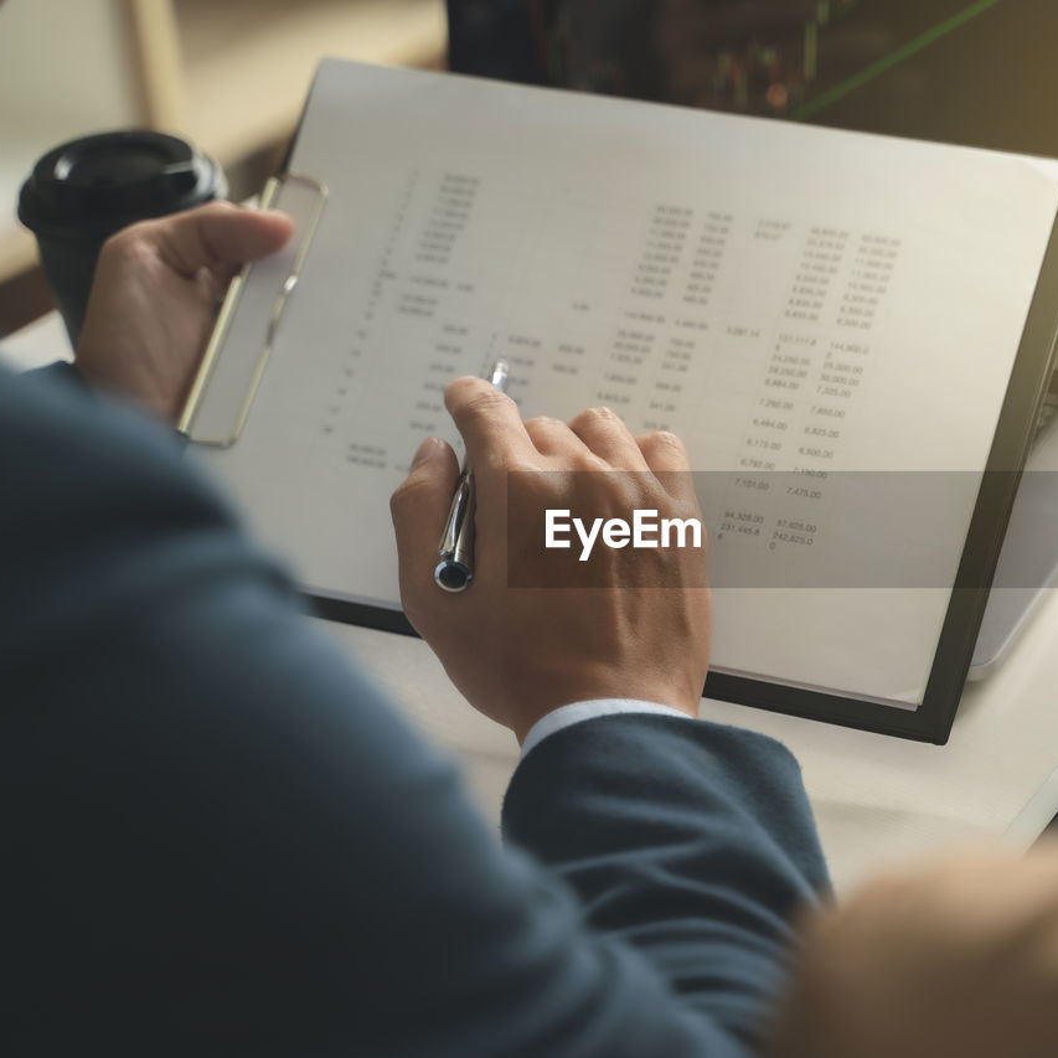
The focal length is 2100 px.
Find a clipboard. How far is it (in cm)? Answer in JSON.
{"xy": [796, 700], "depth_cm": 72.9}
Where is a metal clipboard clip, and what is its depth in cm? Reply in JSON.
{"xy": [247, 320], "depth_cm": 80.8}
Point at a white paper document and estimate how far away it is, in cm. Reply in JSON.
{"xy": [650, 334], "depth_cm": 77.6}
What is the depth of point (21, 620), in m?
0.430
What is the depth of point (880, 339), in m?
0.758
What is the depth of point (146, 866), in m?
0.443
